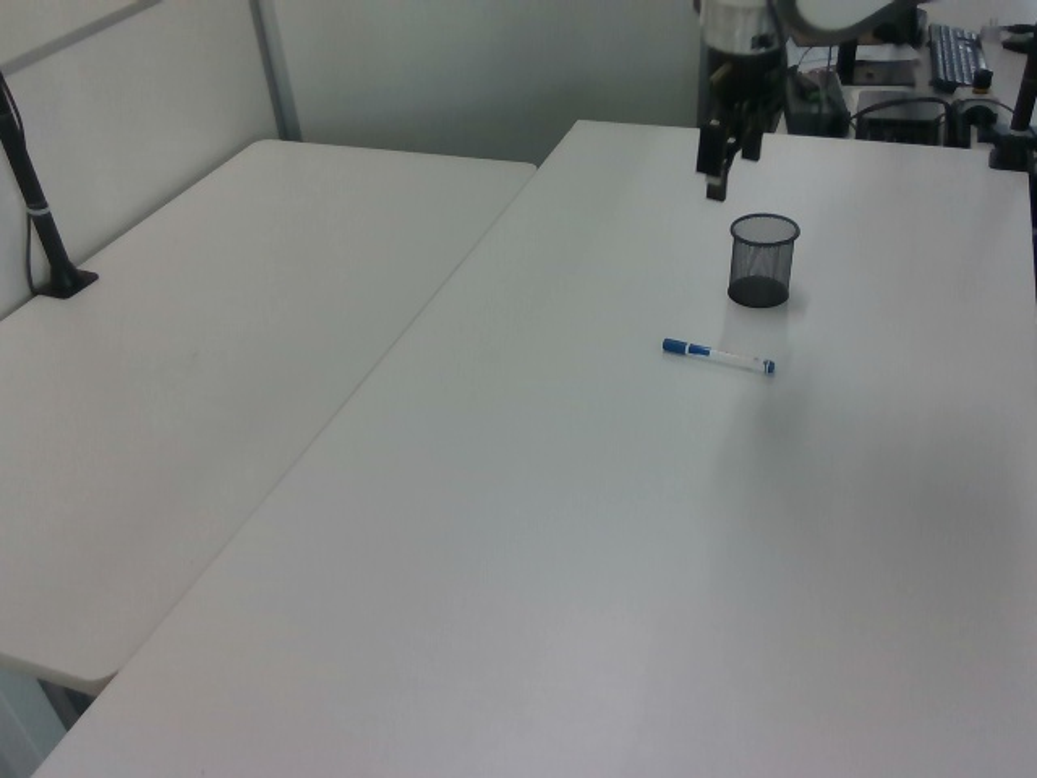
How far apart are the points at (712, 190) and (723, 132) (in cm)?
8.2
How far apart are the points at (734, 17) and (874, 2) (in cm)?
16.1
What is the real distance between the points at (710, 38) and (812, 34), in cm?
14.2
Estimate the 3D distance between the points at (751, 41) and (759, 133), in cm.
17.1
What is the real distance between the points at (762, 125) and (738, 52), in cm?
13.1
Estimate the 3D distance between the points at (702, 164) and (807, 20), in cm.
22.0
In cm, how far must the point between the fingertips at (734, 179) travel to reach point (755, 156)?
4.4
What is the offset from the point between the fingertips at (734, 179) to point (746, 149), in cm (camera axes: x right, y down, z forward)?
1.7, -3.7, 1.9
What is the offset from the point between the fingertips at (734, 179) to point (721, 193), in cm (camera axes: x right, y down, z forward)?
-2.3, 2.4, -3.9
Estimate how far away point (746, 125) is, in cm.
103.5
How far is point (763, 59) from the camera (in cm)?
98.0
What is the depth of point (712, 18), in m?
0.96
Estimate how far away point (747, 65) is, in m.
0.98
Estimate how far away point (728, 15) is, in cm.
94.5
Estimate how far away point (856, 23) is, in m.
0.83
